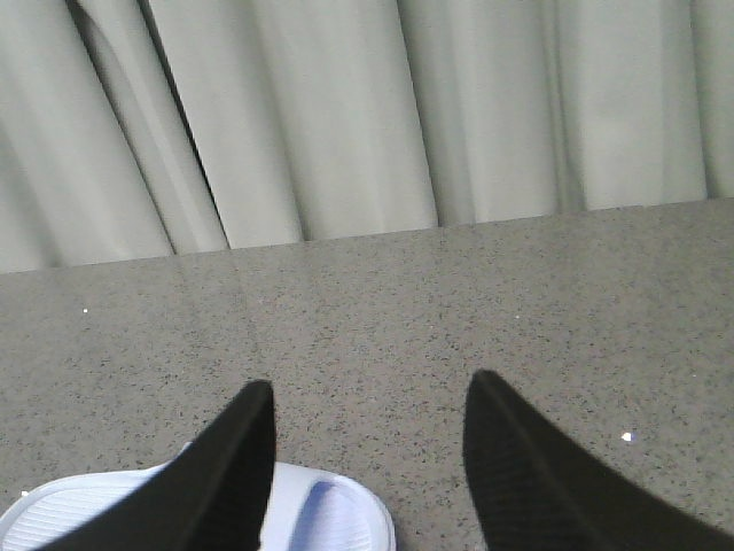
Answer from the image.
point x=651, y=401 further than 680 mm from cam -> no
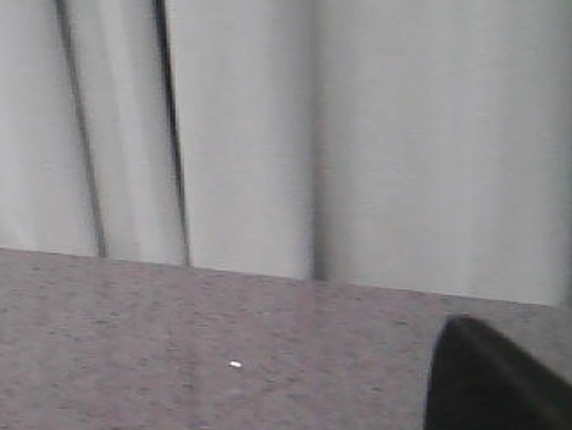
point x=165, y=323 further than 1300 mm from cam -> no
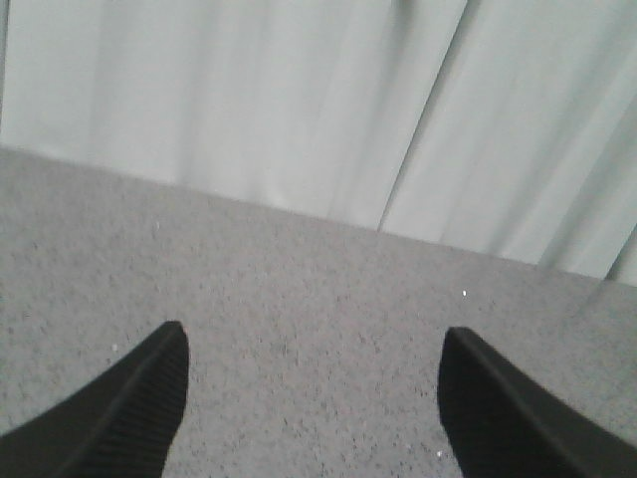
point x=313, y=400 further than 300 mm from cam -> yes
